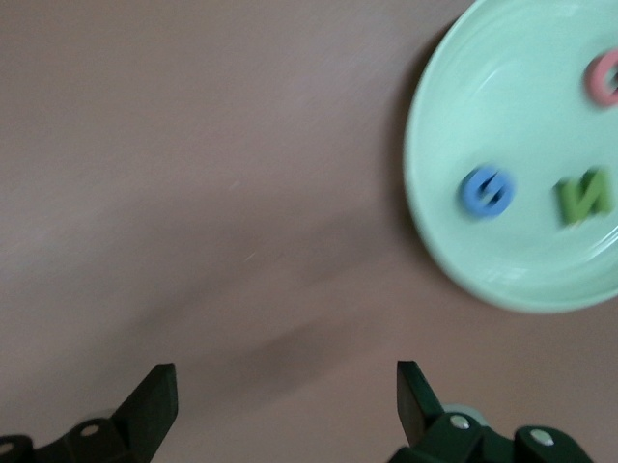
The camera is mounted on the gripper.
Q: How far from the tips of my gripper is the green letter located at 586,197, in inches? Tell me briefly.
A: Approximately 8.5 inches.
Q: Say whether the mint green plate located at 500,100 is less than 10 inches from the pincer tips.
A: yep
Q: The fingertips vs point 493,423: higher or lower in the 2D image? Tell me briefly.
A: In the 2D image, the fingertips appear higher than point 493,423.
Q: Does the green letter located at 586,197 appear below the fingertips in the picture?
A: Nope.
